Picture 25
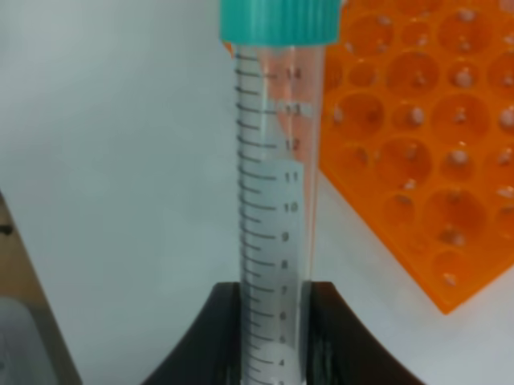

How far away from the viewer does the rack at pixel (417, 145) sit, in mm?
Approximately 257 mm.
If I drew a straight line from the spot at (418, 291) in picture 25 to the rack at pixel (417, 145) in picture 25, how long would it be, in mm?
Approximately 88 mm.
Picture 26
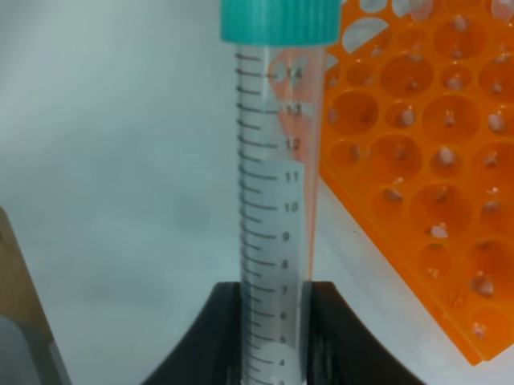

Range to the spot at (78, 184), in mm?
Approximately 379 mm.
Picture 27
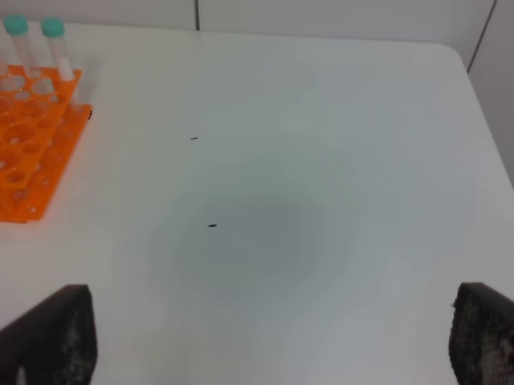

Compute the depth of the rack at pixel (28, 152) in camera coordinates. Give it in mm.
Approximately 467 mm.
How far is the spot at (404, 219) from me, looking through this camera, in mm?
Approximately 492 mm.
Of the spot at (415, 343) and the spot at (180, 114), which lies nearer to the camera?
The spot at (415, 343).
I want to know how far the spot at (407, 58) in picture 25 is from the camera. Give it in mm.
Approximately 268 mm.
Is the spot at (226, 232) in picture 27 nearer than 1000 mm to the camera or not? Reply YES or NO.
YES.
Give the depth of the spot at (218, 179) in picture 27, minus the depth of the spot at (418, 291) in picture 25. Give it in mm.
231 mm.
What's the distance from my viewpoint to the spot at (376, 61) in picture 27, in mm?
Approximately 673 mm.
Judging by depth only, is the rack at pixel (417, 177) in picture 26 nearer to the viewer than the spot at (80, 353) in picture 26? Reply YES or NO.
NO.
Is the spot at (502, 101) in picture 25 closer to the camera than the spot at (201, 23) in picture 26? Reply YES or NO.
YES.
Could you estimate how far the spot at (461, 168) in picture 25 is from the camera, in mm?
Approximately 251 mm.
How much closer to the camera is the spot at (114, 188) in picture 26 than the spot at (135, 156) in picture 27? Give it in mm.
164 mm.
